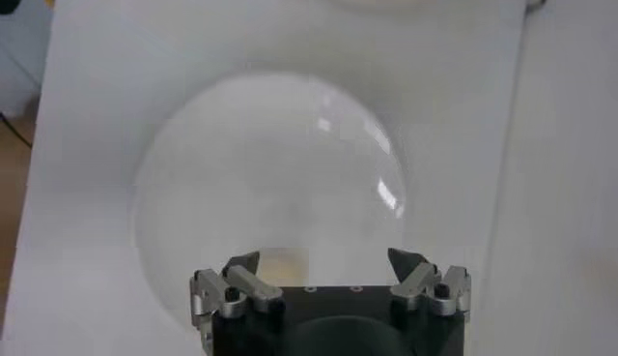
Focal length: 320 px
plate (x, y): [269, 164]
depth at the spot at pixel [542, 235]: 0.430 meters
